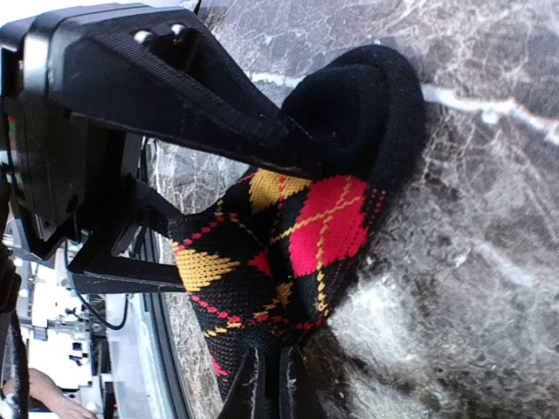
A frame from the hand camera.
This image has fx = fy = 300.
Prompt: Along the viewing direction, how far away is the spot at [155, 219] in centimeters? Just the number.
Response: 14.3

Prompt: Along the viewing direction, how far away is the spot at [341, 79] in centimeters? Just the number.
Response: 8.2

Prompt: Along the viewing direction, how far away is the spot at [394, 265] in centimeters? Just the number.
Response: 7.7

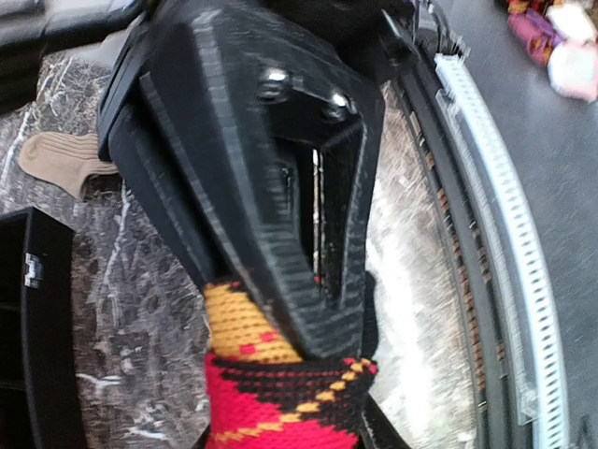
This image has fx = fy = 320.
Prompt: Along the viewing direction, how far away is the spot at [84, 133] in centimeters? Just the number.
Response: 35.9

Prompt: Along the viewing direction, how far away is the spot at [391, 104] in centimeters? Just the number.
Response: 35.9

Prompt: Along the viewing direction, how far away is the spot at [296, 249] in centimeters? Just the number.
Response: 6.5

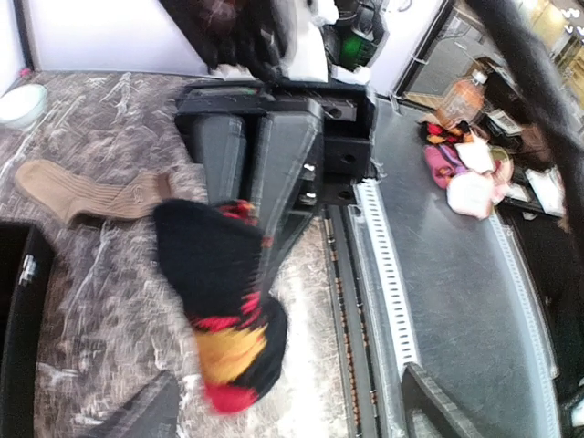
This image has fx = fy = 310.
Prompt: Along the viewing direction, how far away is the spot at [80, 422] in centimeters? Just the number.
Response: 25.7

Prompt: Along the viewing direction, how far away is the spot at [453, 219] in centimeters? Just the number.
Response: 60.1

Prompt: Along the viewing direction, how far away is the spot at [93, 184] in centimeters? Just the number.
Response: 43.2

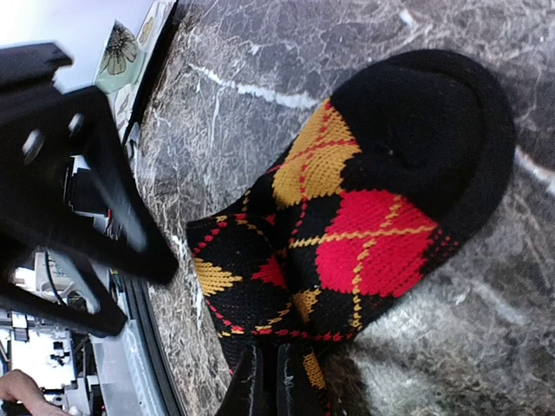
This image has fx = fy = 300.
Prompt: Along the viewing direction, how far away is the spot at [290, 316] in centimeters? Just the number.
Response: 9.2

Prompt: Along the viewing direction, how far away is the spot at [335, 49] in centimeters? Just the number.
Response: 10.6

Prompt: Along the viewing direction, how far away is the spot at [342, 347] in centimeters? Just the number.
Response: 9.0

